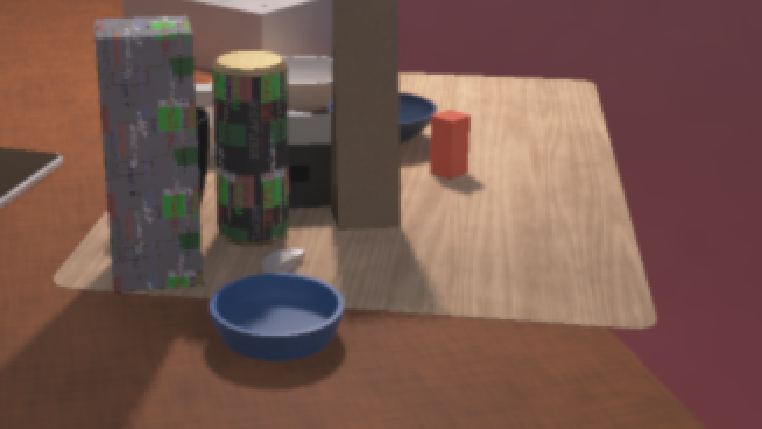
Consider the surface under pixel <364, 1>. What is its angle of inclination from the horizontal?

78°

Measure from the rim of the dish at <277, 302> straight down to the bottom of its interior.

16 millimetres

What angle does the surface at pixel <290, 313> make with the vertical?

89°

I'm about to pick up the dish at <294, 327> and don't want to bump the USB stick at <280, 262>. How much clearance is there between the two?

37 millimetres

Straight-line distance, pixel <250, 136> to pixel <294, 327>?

153 millimetres

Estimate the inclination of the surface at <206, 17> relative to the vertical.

1°

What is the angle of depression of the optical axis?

23°

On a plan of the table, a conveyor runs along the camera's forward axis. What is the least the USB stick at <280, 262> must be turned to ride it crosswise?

57°

